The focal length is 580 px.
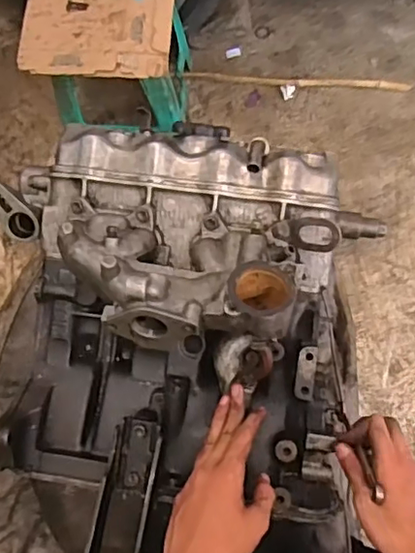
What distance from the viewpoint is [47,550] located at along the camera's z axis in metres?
0.71

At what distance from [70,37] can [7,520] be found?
0.85 metres

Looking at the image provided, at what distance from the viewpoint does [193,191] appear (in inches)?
24.33

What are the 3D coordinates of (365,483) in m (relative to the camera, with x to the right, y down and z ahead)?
(0.146, 0.192, 0.535)

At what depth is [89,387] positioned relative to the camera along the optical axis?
0.64m

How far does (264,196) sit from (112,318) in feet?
0.68

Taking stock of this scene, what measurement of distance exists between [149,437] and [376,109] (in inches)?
48.59

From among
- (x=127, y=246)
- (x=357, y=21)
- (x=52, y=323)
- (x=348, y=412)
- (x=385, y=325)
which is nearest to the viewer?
(x=127, y=246)

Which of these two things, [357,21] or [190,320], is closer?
[190,320]

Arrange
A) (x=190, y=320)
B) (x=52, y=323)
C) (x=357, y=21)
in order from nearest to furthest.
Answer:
(x=190, y=320) → (x=52, y=323) → (x=357, y=21)

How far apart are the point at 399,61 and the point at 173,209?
1209mm

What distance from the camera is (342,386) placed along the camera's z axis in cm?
81.9

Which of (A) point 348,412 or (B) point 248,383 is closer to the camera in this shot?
(B) point 248,383

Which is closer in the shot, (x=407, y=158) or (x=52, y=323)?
(x=52, y=323)

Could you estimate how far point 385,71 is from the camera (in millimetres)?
1565

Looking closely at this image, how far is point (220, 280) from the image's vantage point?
0.55 m

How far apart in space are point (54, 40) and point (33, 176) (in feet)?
1.80

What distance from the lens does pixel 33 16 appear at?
1121 mm

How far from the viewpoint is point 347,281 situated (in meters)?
1.40

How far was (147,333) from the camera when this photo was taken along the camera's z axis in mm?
543

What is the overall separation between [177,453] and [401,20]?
1.47 metres

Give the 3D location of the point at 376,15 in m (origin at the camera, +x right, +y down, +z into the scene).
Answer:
(0.474, -0.734, 1.628)

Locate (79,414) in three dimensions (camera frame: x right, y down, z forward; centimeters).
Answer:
(-13.9, 15.0, 62.9)
